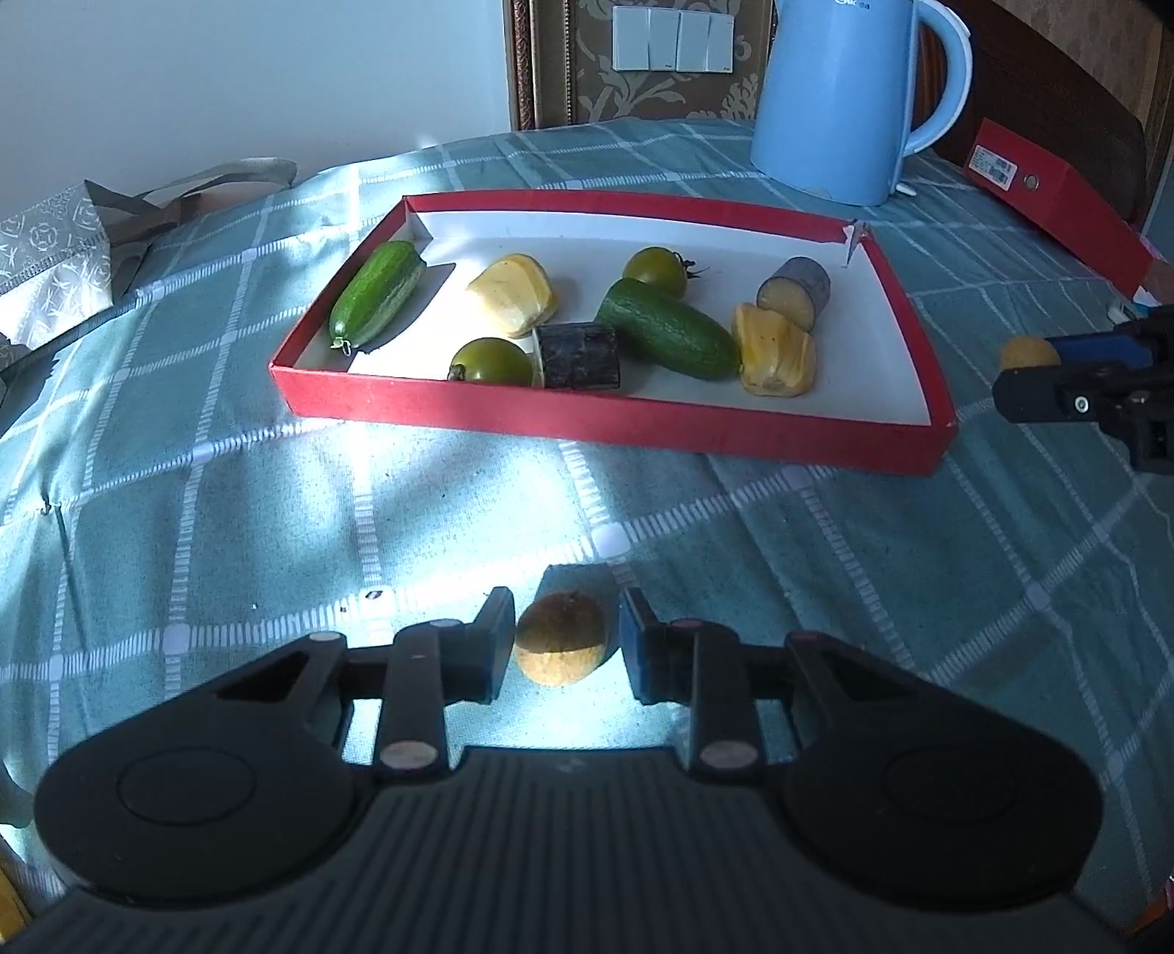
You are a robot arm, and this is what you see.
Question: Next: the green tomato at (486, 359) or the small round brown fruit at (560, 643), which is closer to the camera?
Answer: the small round brown fruit

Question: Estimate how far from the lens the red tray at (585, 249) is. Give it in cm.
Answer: 33 centimeters

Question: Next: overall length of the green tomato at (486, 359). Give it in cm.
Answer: 3 centimeters

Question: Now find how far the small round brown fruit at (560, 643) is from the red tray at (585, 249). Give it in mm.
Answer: 267 millimeters

